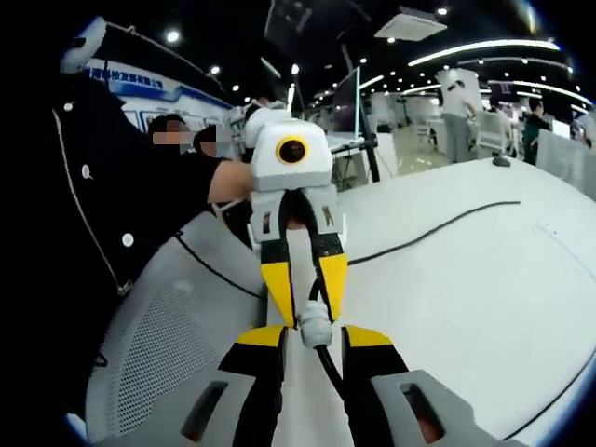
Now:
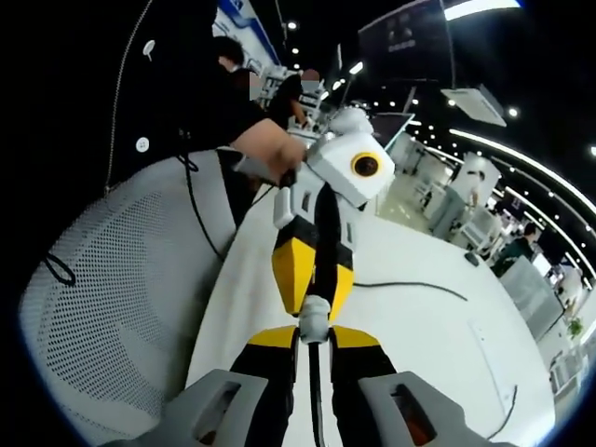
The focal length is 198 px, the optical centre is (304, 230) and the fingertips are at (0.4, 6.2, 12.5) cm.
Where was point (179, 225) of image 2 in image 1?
[206, 291]
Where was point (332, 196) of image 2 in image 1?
[299, 193]
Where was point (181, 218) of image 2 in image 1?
[206, 284]
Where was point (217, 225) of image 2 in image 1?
[245, 273]
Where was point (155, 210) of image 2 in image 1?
[177, 289]
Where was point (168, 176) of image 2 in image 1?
[173, 256]
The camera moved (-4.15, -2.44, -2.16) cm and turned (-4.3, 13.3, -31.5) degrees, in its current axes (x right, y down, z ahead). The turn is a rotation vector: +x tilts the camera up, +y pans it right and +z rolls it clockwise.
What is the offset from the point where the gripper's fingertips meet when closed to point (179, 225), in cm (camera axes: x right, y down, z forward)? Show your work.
In image 1: (206, 291)
Lens distortion: significant, but it mostly cancels in the depth
Without the rotation = (206, 291) rotated by (4.3, -13.3, 31.5) degrees = (126, 202)
Disparity in x = 126 - 179 = -53 px
Pixels from centre = 126 - 304 = -178 px
Depth = (focal length * move right - pixels from centre * move ahead) / disparity = (198 * (-4.15) - (-178) * (-2.16)) / (-53) = (-821.7 - 384.48) / (-53) = -1206.18 / (-53) = 22.8 cm
Right of the camera ≈ -17.0 cm
Down from the camera ≈ -0.7 cm
Offset = (right, down, depth) - fingertips = (-17.0, -0.7, 22.8) - (0.4, 6.2, 12.5) = (-17.4, -6.9, 10.3) cm
Between the fingers? no
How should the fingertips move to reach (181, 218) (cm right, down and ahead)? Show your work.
In image 1: (206, 284)
Lens distortion: significant, but it mostly cancels in the depth
Without the rotation = (206, 284) rotated by (4.3, -13.3, 31.5) degrees = (130, 195)
Disparity in x = 130 - 181 = -51 px
Pixels from centre = 130 - 304 = -174 px
Depth = (focal length * move right - pixels from centre * move ahead) / disparity = (198 * (-4.15) - (-174) * (-2.16)) / (-51) = (-821.7 - 375.84) / (-51) = -1197.54 / (-51) = 23.5 cm
Right of the camera ≈ -17.2 cm
Down from the camera ≈ -1.7 cm
Offset = (right, down, depth) - fingertips = (-17.2, -1.7, 23.5) - (0.4, 6.2, 12.5) = (-17.6, -7.9, 11.0) cm
Between the fingers? no
